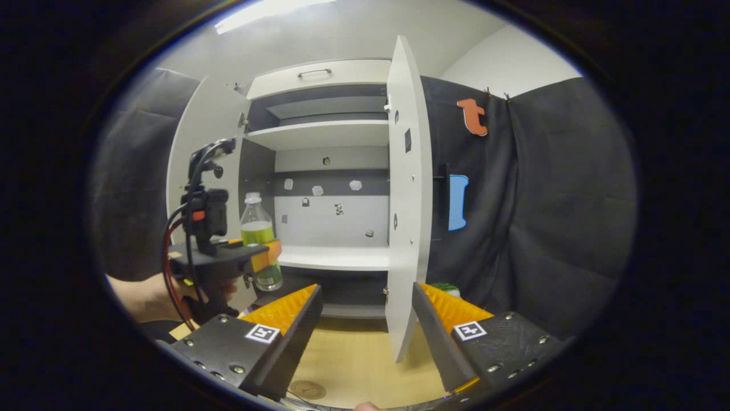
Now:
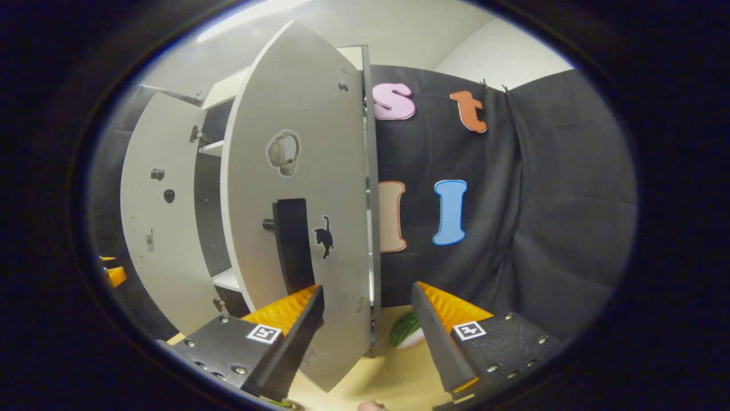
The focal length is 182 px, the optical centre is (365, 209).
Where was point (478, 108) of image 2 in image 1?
[480, 114]
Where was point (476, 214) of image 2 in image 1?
[475, 206]
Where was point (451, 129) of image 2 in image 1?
[456, 132]
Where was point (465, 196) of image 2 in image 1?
[466, 190]
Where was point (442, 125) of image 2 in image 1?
[449, 128]
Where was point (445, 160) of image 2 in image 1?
[451, 159]
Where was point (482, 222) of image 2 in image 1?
[480, 214]
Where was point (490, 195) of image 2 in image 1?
[488, 190]
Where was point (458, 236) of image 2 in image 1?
[461, 224]
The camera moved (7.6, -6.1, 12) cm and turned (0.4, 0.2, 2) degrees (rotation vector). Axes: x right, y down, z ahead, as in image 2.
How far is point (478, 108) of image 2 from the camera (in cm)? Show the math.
In image 1: (480, 114)
Lens distortion: too large to triangulate
Estimated depth ≈ 66.2 cm
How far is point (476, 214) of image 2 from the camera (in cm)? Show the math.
In image 1: (475, 206)
Lens distortion: too large to triangulate
Estimated depth ≈ 73.4 cm
